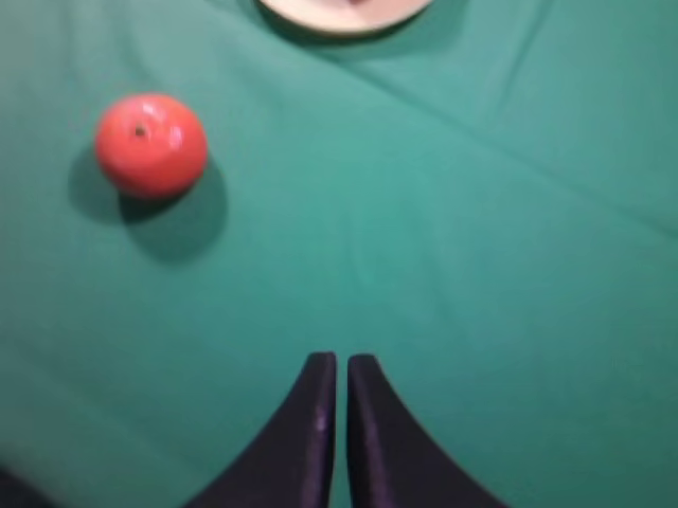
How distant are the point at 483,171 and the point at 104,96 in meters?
0.303

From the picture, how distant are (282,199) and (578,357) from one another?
9.56 inches

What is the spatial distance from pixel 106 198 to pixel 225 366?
157 mm

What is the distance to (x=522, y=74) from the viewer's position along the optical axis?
0.421 metres

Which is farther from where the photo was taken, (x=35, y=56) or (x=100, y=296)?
(x=35, y=56)

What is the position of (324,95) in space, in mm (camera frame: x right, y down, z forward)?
(-10, -120, 418)

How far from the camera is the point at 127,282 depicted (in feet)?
1.259

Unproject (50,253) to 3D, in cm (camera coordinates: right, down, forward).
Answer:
(-21.2, 0.6, 38.8)

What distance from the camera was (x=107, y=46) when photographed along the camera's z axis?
0.427m

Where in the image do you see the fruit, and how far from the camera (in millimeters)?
(152,144), 347 millimeters

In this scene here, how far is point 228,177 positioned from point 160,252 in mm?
76

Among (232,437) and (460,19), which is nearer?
(232,437)

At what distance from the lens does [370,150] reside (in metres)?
0.407

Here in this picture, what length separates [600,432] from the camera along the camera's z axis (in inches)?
14.25

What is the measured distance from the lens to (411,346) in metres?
0.374

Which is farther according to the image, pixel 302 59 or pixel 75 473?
pixel 302 59

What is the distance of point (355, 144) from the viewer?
1.340 ft

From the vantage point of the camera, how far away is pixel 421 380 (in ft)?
1.211
